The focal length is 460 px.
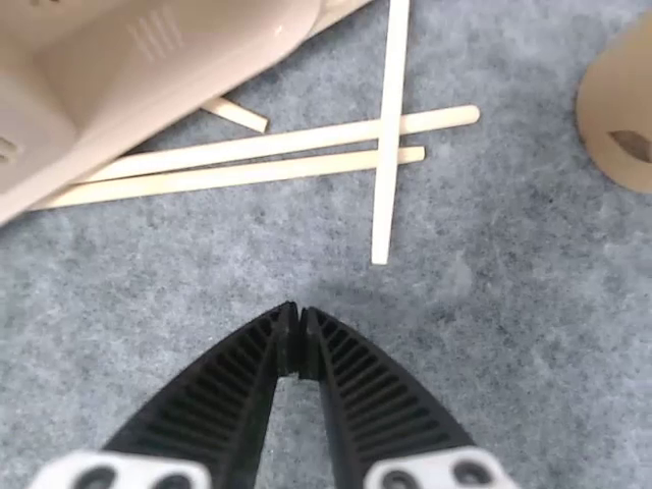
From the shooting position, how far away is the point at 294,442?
0.439 ft

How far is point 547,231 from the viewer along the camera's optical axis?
14.4 centimetres

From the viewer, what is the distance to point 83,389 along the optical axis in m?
0.13

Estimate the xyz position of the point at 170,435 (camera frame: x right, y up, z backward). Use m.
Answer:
(-0.029, -0.034, -0.082)

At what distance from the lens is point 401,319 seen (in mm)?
139

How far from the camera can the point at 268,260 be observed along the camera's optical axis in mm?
138

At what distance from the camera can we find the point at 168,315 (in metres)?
0.13

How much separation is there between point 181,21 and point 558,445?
6.53 inches

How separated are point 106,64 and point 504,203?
0.12 meters

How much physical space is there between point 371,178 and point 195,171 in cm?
5.3

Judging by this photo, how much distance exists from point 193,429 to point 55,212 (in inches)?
3.42

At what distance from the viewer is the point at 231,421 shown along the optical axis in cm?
8.8

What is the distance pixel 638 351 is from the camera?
14.3 centimetres

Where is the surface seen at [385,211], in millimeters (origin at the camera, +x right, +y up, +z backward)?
(15, 10, -135)

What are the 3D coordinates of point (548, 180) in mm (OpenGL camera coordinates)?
(67, 20, -146)

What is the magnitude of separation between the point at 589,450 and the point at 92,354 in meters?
0.15

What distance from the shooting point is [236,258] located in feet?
0.45

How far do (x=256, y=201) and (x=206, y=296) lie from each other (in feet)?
0.10
